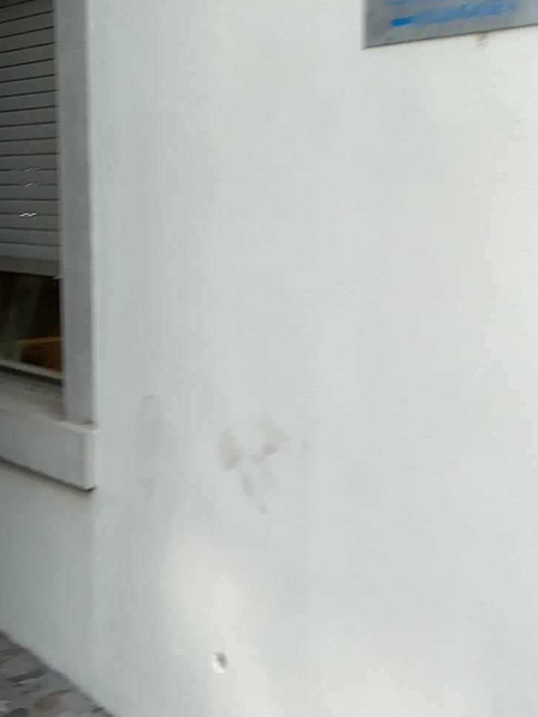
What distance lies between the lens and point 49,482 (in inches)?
117

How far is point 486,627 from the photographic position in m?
1.84

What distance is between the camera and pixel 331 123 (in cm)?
202

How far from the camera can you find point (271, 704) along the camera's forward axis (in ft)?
7.64

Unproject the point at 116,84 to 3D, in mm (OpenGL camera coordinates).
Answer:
(-336, 601, -2574)

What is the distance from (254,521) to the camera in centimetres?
232

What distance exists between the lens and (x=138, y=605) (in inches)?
106

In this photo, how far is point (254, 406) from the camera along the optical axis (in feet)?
7.48

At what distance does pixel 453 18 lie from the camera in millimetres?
1770

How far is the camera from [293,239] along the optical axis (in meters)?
2.14

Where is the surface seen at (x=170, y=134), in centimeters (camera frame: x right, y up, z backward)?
(-20, 46, -242)

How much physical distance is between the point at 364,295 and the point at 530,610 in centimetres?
58

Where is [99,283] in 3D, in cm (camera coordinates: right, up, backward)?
(-38, 17, -267)
